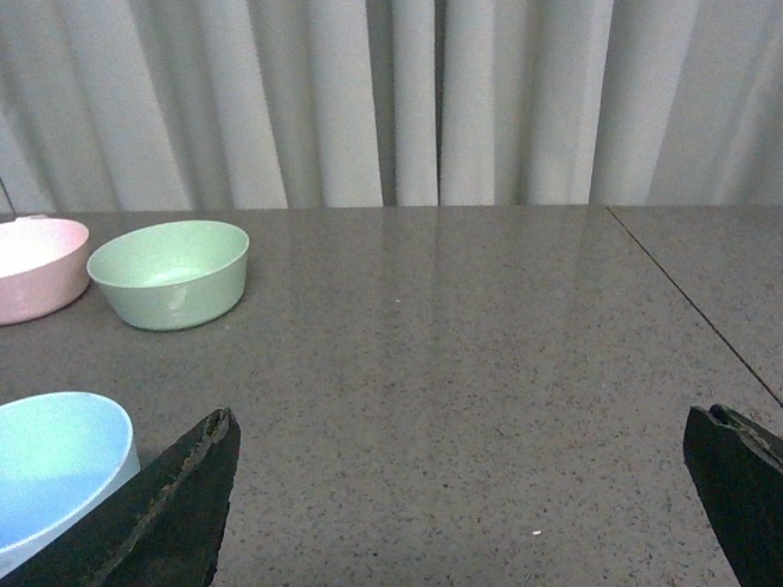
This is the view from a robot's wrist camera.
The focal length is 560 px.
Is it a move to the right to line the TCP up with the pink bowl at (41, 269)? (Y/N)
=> N
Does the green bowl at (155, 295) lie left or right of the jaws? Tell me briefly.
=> I'd say left.
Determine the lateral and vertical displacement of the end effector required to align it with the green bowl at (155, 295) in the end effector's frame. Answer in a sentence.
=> It's 17.8 centimeters to the left and 12.0 centimeters down in the gripper's frame.
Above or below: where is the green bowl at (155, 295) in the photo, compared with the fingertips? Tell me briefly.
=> In the photo, the green bowl at (155, 295) is above the fingertips.
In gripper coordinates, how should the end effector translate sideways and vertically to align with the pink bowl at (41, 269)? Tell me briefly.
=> Go 27.4 centimeters to the left and 11.6 centimeters down.
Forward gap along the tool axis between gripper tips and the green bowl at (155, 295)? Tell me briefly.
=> Something like 25.1 centimeters.
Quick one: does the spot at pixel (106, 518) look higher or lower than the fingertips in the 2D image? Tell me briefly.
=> In the 2D image, the spot at pixel (106, 518) appears lower than the fingertips.
